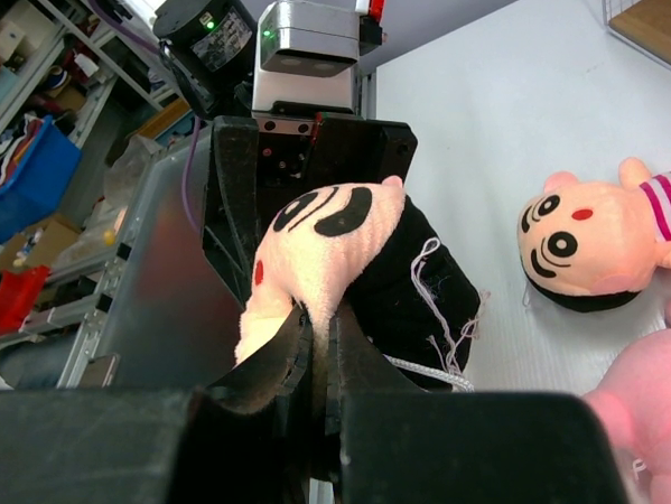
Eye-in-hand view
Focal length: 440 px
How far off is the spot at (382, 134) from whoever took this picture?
262 mm

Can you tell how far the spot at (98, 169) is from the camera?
2326 mm

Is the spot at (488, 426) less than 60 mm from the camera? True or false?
True

